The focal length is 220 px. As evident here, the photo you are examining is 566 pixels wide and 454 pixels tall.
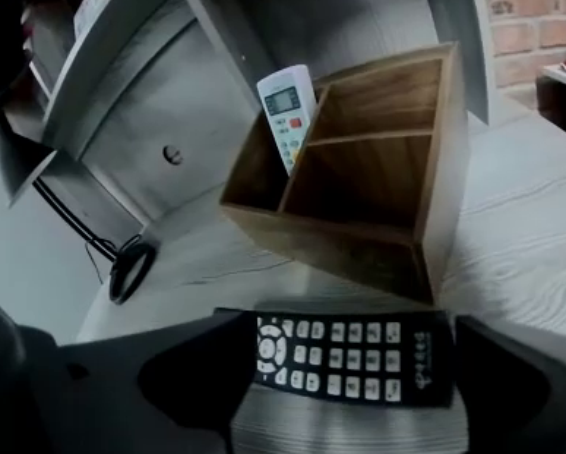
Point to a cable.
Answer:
(133,270)

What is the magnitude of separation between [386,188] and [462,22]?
22.7 cm

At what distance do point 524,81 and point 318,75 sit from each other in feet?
1.262

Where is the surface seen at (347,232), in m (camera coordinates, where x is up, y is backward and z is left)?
(-0.003, -0.104, -0.031)

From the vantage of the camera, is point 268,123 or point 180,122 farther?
point 180,122

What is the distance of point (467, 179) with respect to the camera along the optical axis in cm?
15.3

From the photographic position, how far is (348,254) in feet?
0.404

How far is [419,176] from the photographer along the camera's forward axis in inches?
4.41

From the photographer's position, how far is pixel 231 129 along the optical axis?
16.14 inches

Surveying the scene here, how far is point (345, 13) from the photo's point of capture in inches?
8.82

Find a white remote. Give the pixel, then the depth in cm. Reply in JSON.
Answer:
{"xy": [285, 113], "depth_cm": 19.0}

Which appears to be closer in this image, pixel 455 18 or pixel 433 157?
pixel 433 157

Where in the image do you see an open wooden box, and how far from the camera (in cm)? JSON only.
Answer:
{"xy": [373, 207], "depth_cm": 16.4}

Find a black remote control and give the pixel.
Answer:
(351, 359)

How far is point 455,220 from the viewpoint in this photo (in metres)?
0.124

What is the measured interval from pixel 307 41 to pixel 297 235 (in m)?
0.304

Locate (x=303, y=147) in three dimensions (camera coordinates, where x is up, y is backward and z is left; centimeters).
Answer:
(5.7, -15.3, -1.3)

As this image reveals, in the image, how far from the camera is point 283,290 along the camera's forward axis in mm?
204

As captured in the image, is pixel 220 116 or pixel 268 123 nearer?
pixel 268 123

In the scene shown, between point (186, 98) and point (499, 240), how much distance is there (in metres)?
0.500

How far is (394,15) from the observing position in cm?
20.4
